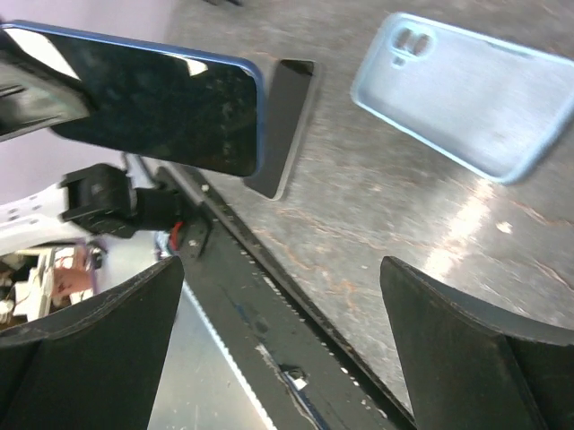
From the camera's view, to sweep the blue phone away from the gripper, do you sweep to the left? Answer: Yes
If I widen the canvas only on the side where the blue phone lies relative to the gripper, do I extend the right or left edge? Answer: Left
